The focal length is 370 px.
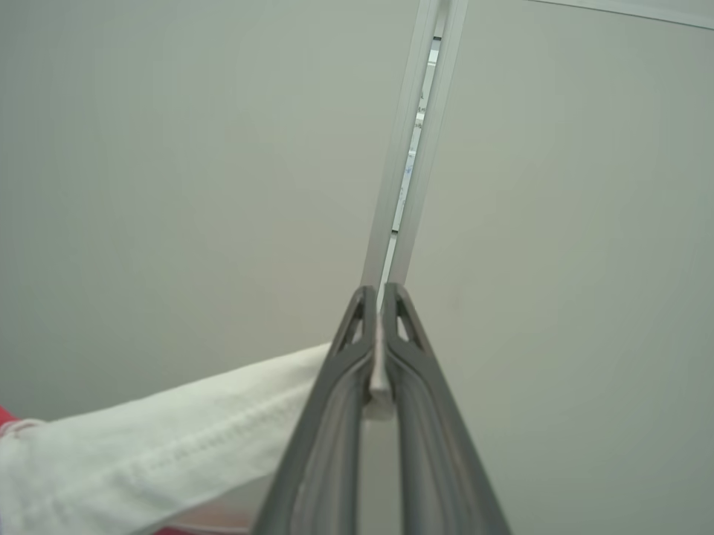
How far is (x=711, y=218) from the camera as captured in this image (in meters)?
0.524

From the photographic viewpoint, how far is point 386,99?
528mm

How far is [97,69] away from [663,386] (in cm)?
106.1

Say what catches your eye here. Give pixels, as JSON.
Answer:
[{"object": "white fabric", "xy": [188, 431]}]

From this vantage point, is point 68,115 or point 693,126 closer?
point 693,126

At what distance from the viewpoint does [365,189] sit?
1.759 ft

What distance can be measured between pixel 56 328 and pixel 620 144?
937mm

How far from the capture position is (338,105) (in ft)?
1.753

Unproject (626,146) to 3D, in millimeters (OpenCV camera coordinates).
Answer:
(396, -179, 520)

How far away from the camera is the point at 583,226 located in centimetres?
55.5

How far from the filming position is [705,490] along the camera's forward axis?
0.608 m

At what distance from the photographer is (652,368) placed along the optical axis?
0.614 meters

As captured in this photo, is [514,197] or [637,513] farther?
[637,513]

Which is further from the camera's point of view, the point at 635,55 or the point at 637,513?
the point at 637,513

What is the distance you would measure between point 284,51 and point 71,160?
0.374 metres

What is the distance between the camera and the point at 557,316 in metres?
0.631

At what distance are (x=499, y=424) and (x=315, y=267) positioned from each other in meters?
0.441

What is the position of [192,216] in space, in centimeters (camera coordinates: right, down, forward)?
(-25.3, -7.8, 56.9)
